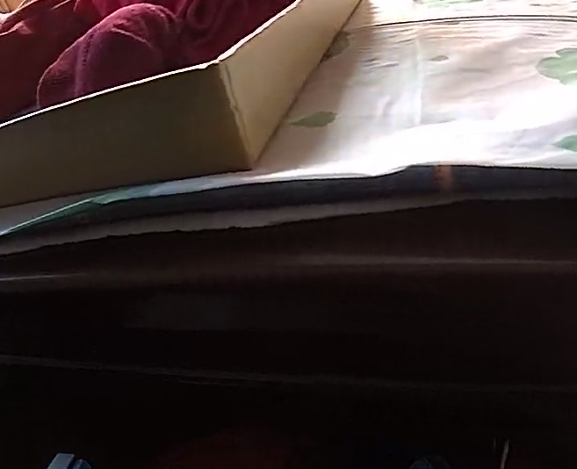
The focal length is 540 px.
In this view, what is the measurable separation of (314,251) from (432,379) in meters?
0.041

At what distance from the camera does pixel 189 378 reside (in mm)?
142

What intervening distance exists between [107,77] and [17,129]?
0.120 ft

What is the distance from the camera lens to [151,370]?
0.145 metres

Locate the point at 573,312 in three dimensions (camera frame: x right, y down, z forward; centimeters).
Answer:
(5.8, 1.4, 9.8)

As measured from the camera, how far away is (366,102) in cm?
15.3

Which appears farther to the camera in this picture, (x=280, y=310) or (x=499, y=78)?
(x=499, y=78)

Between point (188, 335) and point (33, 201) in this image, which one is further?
point (33, 201)

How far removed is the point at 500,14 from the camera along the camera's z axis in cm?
22.3

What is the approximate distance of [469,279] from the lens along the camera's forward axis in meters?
0.101

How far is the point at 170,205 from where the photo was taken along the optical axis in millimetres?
125

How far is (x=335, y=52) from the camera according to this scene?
0.211 m

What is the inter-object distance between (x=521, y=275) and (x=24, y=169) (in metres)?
0.145

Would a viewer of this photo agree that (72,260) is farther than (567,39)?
No

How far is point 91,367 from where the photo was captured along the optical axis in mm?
152

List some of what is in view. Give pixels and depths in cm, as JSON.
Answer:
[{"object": "shallow tray", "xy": [110, 128], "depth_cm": 14.2}]

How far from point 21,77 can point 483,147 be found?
0.273 metres

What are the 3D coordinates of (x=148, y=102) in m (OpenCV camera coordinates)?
(-0.035, -0.035, 0.135)
